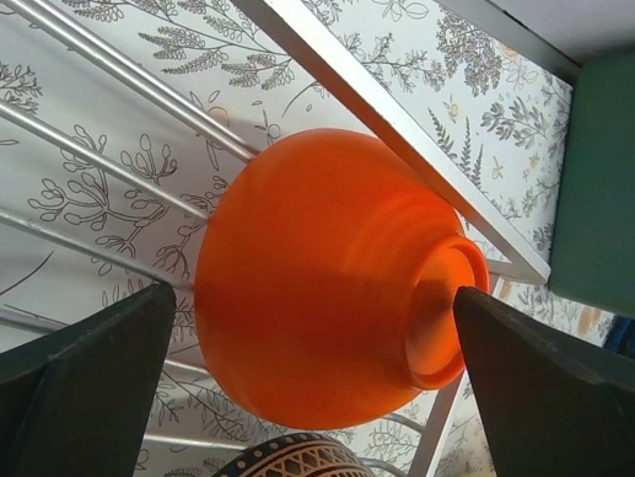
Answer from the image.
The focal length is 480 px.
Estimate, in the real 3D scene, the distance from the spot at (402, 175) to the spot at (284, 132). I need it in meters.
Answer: 0.086
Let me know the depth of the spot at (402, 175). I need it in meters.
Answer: 0.151
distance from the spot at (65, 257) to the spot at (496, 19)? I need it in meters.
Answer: 0.325
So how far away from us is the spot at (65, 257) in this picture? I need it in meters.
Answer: 0.167
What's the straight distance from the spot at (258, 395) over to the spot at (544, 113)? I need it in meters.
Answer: 0.356
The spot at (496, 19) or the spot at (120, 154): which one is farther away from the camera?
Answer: spot at (496, 19)
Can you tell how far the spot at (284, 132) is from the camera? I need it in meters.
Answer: 0.221
